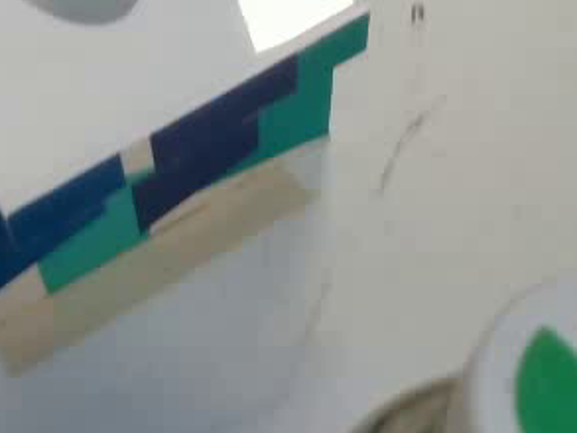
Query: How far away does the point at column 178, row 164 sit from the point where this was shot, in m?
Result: 0.299 m
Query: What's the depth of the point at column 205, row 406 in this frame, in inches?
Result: 12.5 in
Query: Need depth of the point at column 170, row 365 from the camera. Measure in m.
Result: 0.324 m
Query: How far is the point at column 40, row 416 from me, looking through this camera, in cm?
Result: 31.6 cm
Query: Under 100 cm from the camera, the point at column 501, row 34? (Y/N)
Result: Y
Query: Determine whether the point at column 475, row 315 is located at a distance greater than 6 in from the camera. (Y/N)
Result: Y
